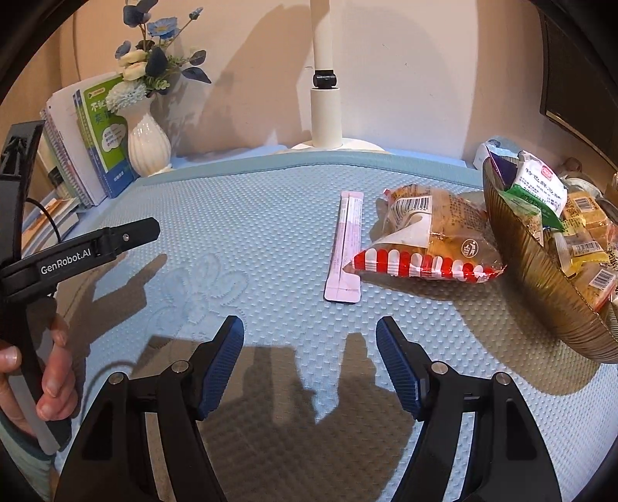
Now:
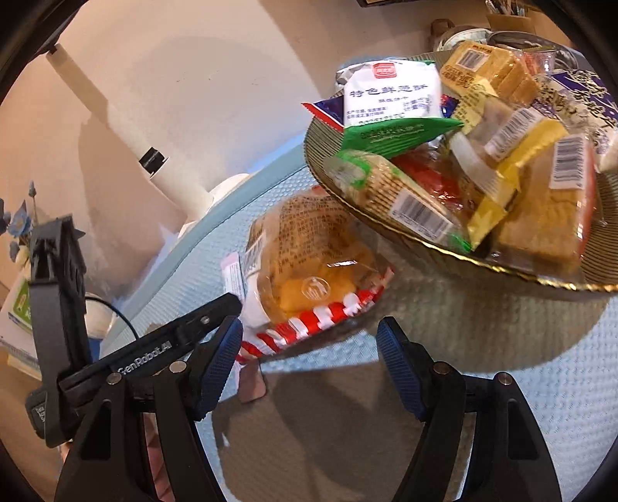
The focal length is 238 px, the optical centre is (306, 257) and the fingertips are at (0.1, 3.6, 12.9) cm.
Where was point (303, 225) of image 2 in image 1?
[468, 211]
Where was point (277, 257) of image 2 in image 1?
[450, 215]
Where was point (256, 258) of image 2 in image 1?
[424, 206]
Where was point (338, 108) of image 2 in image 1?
[506, 168]
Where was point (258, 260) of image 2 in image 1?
[429, 208]
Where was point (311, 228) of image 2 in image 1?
[473, 217]
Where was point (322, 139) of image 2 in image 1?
[493, 176]
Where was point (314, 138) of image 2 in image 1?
[488, 171]
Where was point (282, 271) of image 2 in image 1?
[454, 225]
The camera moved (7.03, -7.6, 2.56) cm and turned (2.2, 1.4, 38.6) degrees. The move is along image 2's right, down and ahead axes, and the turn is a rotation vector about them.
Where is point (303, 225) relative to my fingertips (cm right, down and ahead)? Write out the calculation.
Match in image 1: (468, 211)
Lens distortion: too large to triangulate
Depth by eye ≈ 12.4 cm
Right of the camera = (x − centre x) × depth ÷ focal length = (303 − 306) × 12.4 ÷ 238 = -0.2 cm
Down from the camera = (y − centre y) × depth ÷ focal length = (225 − 257) × 12.4 ÷ 238 = -1.7 cm
Offset = (right, down, depth) − fingertips = (-0.2, -1.7, 12.4) − (0.1, 3.6, 12.9) = (-0.3, -5.3, -0.5) cm
If I closed now, would that point be between the fingertips? no
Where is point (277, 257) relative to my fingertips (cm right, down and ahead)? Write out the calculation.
Match in image 1: (450, 215)
Lens distortion: too large to triangulate
Depth by eye ≈ 11.9 cm
Right of the camera = (x − centre x) × depth ÷ focal length = (277 − 306) × 11.9 ÷ 238 = -1.5 cm
Down from the camera = (y − centre y) × depth ÷ focal length = (257 − 257) × 11.9 ÷ 238 = 0.0 cm
Offset = (right, down, depth) − fingertips = (-1.5, 0.0, 11.9) − (0.1, 3.6, 12.9) = (-1.6, -3.6, -1.0) cm
If I closed now, would that point be between the fingertips? no
